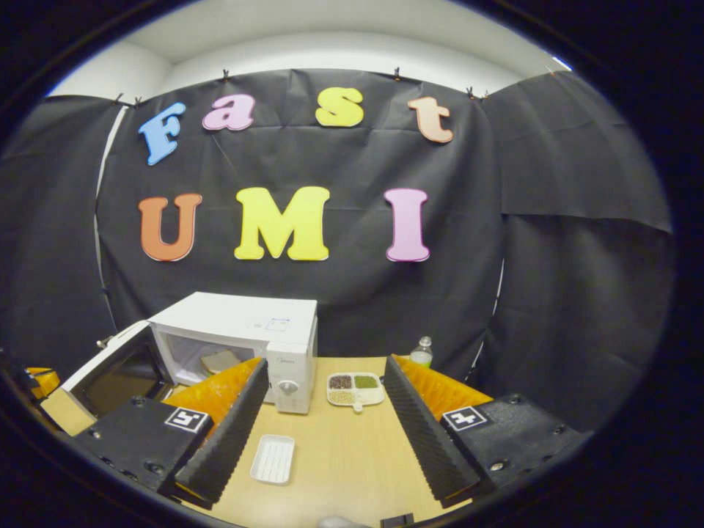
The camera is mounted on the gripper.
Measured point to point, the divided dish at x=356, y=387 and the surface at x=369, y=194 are 72.8 cm apart.
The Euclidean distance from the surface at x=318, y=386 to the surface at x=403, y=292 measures 49.2 cm.
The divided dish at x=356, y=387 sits 58.1 cm from the camera.
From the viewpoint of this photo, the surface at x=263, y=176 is 78.9 cm away.
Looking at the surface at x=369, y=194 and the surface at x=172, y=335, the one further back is the surface at x=369, y=194.
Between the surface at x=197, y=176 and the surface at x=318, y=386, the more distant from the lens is the surface at x=197, y=176.
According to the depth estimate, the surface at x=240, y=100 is 67.7 cm from the camera.
